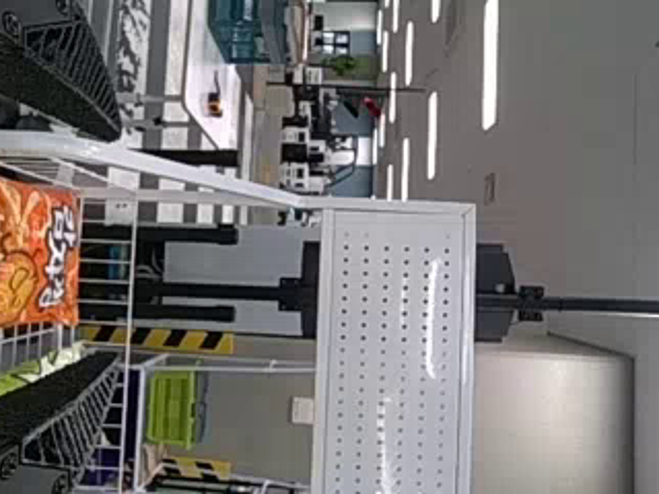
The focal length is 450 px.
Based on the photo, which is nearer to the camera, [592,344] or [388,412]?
[388,412]

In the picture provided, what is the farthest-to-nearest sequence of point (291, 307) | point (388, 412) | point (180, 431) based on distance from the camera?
point (180, 431)
point (291, 307)
point (388, 412)

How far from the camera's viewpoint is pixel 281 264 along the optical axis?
7.443 ft

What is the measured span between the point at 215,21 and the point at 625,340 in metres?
2.359

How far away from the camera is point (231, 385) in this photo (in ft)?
7.264

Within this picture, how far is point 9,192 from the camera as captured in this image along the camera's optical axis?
42.3cm

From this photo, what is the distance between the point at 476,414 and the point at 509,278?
98.7cm

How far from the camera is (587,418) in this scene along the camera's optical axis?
85.83 inches

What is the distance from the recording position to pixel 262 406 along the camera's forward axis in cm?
220.1

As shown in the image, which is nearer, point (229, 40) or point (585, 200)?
point (229, 40)

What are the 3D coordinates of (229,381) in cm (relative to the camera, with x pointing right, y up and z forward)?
(-50.6, -68.0, 221.6)

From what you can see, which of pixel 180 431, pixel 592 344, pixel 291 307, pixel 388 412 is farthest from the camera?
pixel 592 344

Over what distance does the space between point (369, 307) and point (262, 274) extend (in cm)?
172.5

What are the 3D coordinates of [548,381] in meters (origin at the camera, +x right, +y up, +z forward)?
(1.036, -0.642, 2.196)

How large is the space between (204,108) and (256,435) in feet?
5.134

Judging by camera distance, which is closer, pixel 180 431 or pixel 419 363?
pixel 419 363

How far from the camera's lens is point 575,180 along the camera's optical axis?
2.802m

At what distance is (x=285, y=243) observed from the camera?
7.519 feet

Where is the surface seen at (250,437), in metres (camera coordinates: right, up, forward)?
(-0.397, -0.947, 2.189)

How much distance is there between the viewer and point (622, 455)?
216.6cm

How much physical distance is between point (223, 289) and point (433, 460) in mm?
1028

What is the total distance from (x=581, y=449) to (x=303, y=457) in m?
1.307

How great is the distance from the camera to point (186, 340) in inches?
88.12
